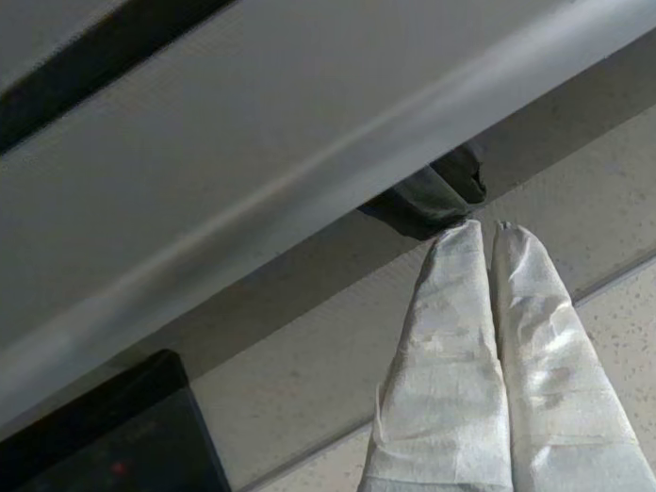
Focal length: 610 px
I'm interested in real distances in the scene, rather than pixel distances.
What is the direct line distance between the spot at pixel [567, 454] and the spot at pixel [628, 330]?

~251 millimetres.

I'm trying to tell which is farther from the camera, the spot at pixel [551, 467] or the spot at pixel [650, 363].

The spot at pixel [650, 363].

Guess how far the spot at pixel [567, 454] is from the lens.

~77 millimetres.

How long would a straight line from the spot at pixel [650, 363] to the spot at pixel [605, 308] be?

~36 millimetres.

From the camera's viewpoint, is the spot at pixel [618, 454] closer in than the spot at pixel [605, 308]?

Yes.

